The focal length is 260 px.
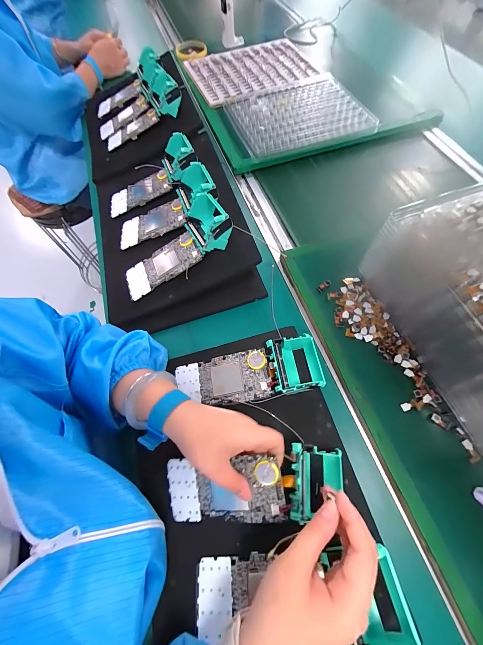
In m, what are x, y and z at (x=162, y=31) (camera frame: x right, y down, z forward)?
(-0.327, -1.203, 1.062)

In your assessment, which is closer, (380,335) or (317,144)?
(380,335)

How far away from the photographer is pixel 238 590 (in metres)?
0.257

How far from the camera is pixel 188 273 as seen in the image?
378 mm

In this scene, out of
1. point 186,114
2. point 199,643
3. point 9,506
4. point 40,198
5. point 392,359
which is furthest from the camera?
point 40,198

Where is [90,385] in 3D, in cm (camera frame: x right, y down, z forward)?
(-17.5, 7.3, 29.7)

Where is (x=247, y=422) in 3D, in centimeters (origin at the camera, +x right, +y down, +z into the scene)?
(0.6, 10.3, 26.4)

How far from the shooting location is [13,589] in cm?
17.4

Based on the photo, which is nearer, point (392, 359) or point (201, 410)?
point (201, 410)

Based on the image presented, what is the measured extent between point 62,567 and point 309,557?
0.622 feet

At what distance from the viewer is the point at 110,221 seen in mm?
480

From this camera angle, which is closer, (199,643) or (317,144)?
(199,643)

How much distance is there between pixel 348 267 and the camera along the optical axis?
1.319 ft

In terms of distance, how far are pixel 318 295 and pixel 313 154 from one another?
0.368m

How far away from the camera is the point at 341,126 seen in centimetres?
56.2

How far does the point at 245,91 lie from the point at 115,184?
0.430 meters

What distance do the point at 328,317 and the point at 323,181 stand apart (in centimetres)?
43.7

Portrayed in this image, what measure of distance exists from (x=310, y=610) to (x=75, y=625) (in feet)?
0.558

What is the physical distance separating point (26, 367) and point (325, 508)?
0.981 feet

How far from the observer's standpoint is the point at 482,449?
0.961 ft

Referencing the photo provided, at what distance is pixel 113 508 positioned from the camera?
232mm

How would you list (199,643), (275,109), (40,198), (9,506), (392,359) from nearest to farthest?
(9,506), (199,643), (392,359), (275,109), (40,198)

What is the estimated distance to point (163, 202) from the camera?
45.0 cm
